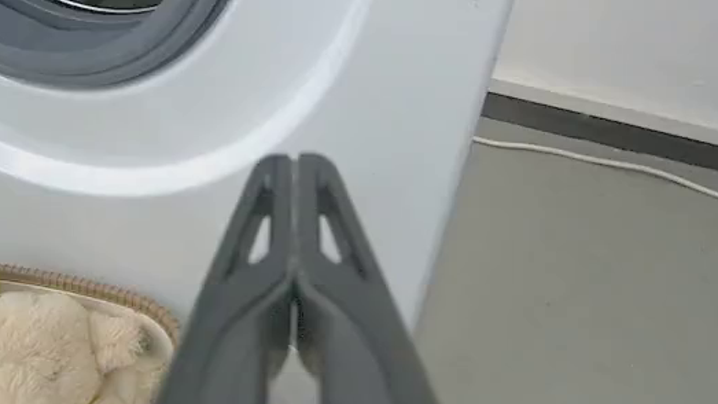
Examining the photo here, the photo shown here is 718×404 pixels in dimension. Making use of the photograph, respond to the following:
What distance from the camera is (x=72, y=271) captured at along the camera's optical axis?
1.790ft

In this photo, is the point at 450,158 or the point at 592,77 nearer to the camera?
the point at 450,158

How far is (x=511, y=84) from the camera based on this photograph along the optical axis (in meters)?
0.934

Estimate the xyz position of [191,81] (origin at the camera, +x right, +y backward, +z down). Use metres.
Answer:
(-0.104, -0.403, -0.075)

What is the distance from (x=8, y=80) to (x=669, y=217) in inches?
30.36

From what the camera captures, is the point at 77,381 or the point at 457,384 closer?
the point at 77,381

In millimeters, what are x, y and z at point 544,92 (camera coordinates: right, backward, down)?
(247, -930, -150)

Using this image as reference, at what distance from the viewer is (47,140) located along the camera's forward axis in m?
0.471

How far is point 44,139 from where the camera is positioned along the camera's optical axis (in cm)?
47.2

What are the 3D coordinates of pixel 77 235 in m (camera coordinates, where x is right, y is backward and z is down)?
(-0.221, -0.509, 0.027)

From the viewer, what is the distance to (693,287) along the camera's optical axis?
80.7 centimetres

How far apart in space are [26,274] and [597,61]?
71.6 centimetres

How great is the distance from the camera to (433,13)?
311mm

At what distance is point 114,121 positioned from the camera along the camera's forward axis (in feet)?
1.453

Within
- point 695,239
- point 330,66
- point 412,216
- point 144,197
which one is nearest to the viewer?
point 330,66

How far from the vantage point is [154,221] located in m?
0.470

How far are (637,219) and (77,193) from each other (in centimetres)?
67.8

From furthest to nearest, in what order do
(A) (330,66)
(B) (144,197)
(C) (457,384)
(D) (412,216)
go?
(C) (457,384) > (B) (144,197) > (D) (412,216) > (A) (330,66)

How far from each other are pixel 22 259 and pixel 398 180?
36.2 centimetres

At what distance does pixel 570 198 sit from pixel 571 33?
0.682 feet

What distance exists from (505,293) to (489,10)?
1.683ft

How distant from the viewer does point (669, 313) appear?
77.8 centimetres

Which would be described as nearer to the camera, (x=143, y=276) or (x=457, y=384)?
(x=143, y=276)
